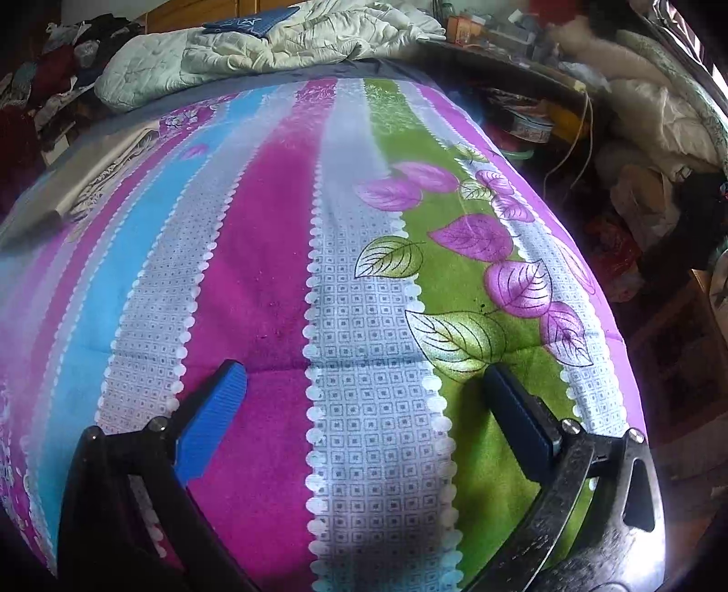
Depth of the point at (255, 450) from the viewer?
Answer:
The range from the camera to the point at (255, 450) is 0.078 m.
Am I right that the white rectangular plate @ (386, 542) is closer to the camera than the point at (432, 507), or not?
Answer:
I can't spot any white rectangular plate.
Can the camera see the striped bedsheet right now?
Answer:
yes
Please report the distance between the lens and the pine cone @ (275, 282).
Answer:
I can't answer that: there isn't a pine cone in the photo.
